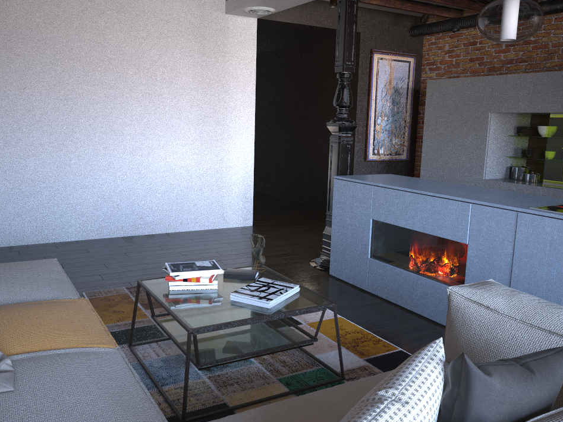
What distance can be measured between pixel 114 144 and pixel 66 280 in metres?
2.73

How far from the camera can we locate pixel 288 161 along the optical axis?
849 centimetres

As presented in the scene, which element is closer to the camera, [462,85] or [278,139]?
[462,85]

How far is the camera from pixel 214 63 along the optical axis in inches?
230

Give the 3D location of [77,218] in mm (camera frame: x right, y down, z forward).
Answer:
(-2078, 76, 5348)

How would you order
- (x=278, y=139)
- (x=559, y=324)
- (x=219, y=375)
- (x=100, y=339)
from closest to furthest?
(x=559, y=324)
(x=100, y=339)
(x=219, y=375)
(x=278, y=139)

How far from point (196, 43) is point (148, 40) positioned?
20.6 inches

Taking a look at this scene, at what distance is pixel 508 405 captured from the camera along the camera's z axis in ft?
3.84

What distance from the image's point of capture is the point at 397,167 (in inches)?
294

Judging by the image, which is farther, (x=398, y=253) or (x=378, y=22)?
(x=378, y=22)

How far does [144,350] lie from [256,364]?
626mm

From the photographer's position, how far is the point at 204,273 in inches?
106

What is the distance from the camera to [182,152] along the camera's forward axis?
5803 millimetres

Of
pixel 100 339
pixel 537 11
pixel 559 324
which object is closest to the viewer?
pixel 559 324

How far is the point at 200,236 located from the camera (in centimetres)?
575

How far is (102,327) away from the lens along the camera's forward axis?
2289 millimetres

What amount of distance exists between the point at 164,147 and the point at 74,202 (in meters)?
1.10

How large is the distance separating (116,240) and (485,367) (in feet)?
15.7

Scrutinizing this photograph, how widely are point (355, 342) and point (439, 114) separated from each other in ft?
13.1

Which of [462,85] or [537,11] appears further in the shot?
[462,85]

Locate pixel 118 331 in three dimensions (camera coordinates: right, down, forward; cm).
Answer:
(-97, 71, 312)

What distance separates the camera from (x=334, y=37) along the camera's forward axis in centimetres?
720

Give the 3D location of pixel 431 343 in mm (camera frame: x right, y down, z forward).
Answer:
(357, 317, 1264)
